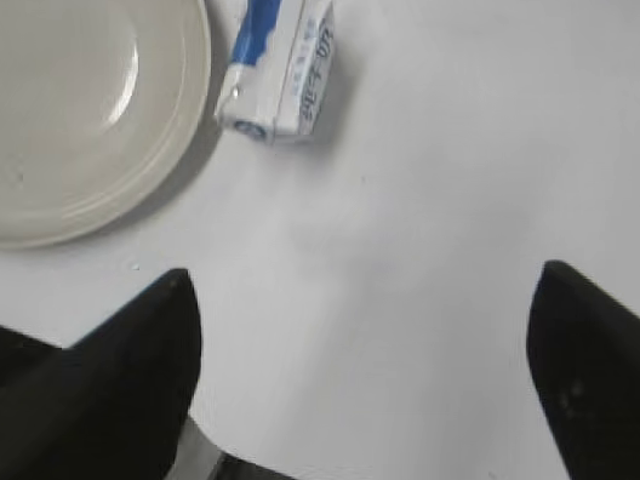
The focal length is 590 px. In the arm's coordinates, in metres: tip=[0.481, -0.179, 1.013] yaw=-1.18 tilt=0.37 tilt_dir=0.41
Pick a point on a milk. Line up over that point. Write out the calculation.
Milk: pixel (278, 57)
Going straight down, the gripper lands at: (363, 211)
Error right in the image ≈ -0.036 m
Error up in the image ≈ 0.073 m
Image right, in the arm's axes = (cos(yaw), sin(yaw)) = (cos(-1.18), sin(-1.18)) = (0.381, -0.925)
Image up, in the arm's axes = (-sin(yaw), cos(yaw)) = (0.925, 0.381)
Move = error right × image right + error up × image up = -0.036 × (0.381, -0.925) + 0.073 × (0.925, 0.381) = (0.054, 0.061) m
New position = tip + move = (0.481, -0.179) + (0.054, 0.061) = (0.535, -0.118) m
Distance to move = √(0.054² + 0.061²) = 0.081 m
Lined up to begin with (within 0.02 m)? 0.081 ≥ 0.02, so no
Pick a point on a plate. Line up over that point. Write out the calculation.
Plate: pixel (180, 127)
Going straight down, the gripper lands at: (363, 211)
Error right in the image ≈ -0.101 m
Error up in the image ≈ 0.048 m
Image right, in the arm's axes = (cos(yaw), sin(yaw)) = (cos(-1.18), sin(-1.18)) = (0.381, -0.925)
Image up, in the arm's axes = (-sin(yaw), cos(yaw)) = (0.925, 0.381)
Move = error right × image right + error up × image up = -0.101 × (0.381, -0.925) + 0.048 × (0.925, 0.381) = (0.006, 0.112) m
New position = tip + move = (0.481, -0.179) + (0.006, 0.112) = (0.487, -0.067) m
Distance to move = √(0.006² + 0.112²) = 0.112 m
Lined up to begin with (within 0.02 m)? 0.112 ≥ 0.02, so no
